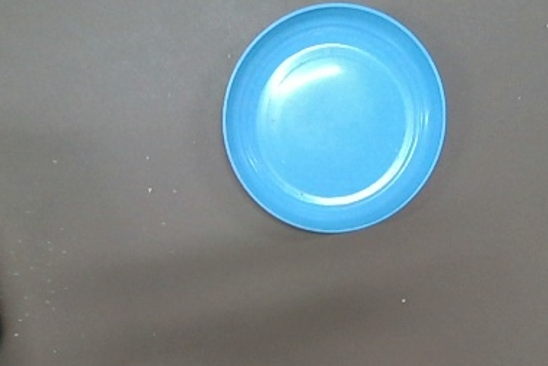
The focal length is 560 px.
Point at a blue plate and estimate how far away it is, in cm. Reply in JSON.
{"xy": [336, 103], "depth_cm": 50.5}
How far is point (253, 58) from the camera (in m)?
0.485
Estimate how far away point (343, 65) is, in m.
0.497
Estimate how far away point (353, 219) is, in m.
0.521
